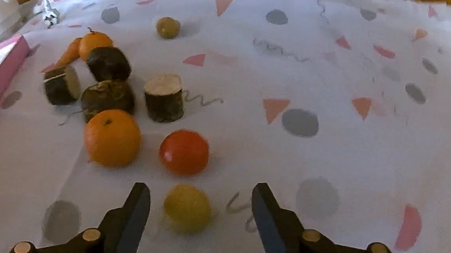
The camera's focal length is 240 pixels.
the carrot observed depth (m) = 0.26
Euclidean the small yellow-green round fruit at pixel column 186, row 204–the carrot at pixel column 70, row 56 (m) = 0.24
